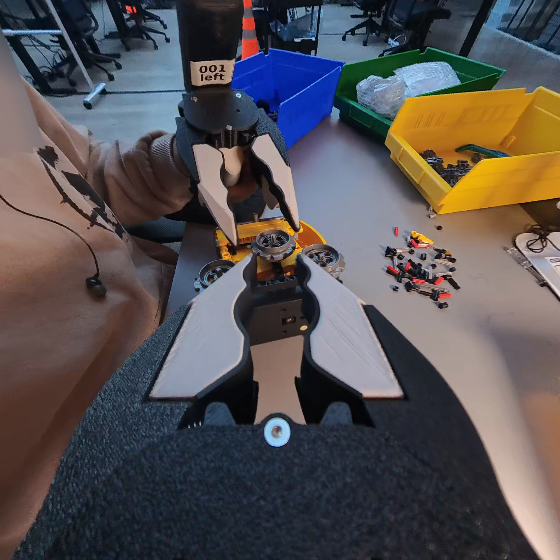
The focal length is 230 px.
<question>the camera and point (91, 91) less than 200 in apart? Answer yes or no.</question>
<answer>yes</answer>
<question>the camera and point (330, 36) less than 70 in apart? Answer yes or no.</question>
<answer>no</answer>
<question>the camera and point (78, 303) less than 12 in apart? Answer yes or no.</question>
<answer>yes</answer>
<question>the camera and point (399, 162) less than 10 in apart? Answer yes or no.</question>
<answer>no</answer>
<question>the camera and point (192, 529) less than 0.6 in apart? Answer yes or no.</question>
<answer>no</answer>
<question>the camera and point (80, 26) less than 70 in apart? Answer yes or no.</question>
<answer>no</answer>
